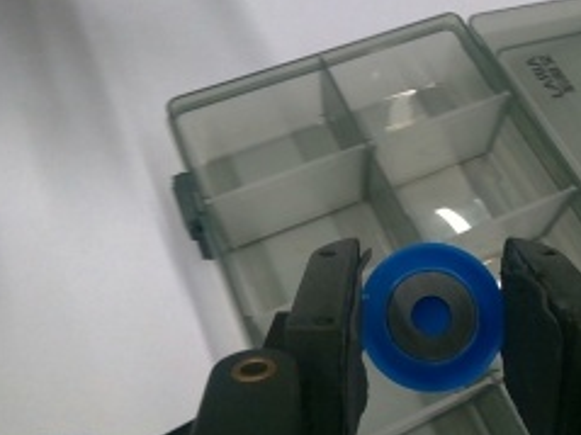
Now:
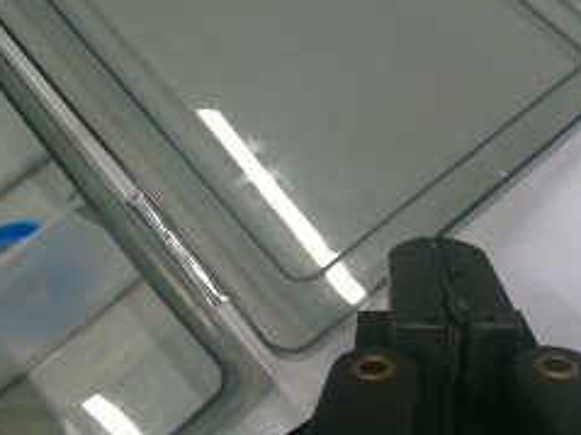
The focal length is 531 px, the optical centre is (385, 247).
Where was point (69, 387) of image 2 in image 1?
hidden
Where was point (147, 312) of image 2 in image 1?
out of view
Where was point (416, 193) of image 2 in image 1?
out of view
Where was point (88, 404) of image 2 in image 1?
hidden
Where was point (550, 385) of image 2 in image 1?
on the gripper
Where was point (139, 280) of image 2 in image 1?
out of view
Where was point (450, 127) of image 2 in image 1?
out of view
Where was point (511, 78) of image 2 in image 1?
out of view
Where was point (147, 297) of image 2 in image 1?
out of view
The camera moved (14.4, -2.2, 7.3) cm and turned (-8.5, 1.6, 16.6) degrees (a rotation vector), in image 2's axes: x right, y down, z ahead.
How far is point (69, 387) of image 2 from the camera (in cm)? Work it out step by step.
Same point in image 1: hidden, so can't triangulate
Depth by eye ≈ 13.5 cm
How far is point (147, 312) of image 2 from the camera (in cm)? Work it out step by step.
Same point in image 1: out of view, so can't triangulate
Depth by eye ≈ 13.9 cm
